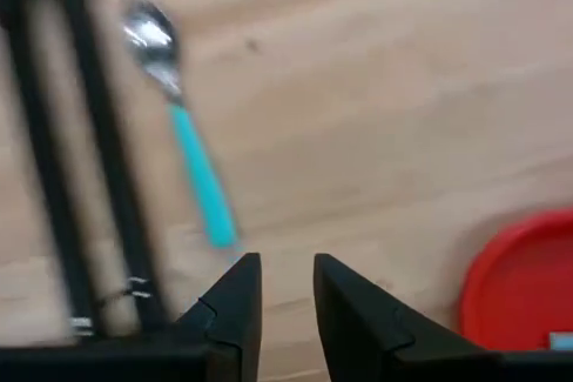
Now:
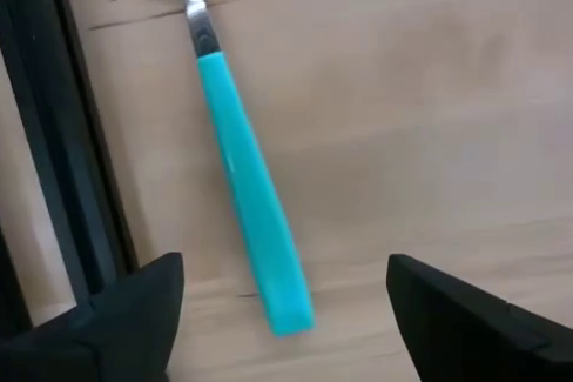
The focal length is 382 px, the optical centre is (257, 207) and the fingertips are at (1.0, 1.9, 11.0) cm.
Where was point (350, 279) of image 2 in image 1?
[258, 219]
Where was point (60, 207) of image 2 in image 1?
[108, 198]
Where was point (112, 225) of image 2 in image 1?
[134, 211]
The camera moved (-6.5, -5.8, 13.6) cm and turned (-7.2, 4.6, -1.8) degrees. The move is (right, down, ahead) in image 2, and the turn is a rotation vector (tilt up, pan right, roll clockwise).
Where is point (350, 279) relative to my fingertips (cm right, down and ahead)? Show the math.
Match in image 1: (258, 219)
Lens distortion: small
Without the rotation = (258, 219) rotated by (7.2, -4.6, 1.8) degrees = (228, 170)
Disparity in x = 228 - 350 = -122 px
Pixels from centre = 228 - 257 = -29 px
Depth = (focal length * move right - pixels from centre * move ahead) / disparity = (382 * (-6.5) - (-29) * 13.6) / (-122) = (-2483 - (-394.4)) / (-122) = -2088.6 / (-122) = 17.1 cm
Right of the camera = (x - centre x) * depth / focal length = (350 - 257) * 17.1 / 382 = 4.2 cm
Down from the camera = (y - centre y) * depth / focal length = (279 - 207) * 17.1 / 382 = 3.2 cm
From the fingertips = (right, down, depth) - fingertips = (4.2, 3.2, 17.1) - (1.0, 1.9, 11.0) = (3.2, 1.3, 6.1) cm
If I closed now, would that point be between the fingertips? no
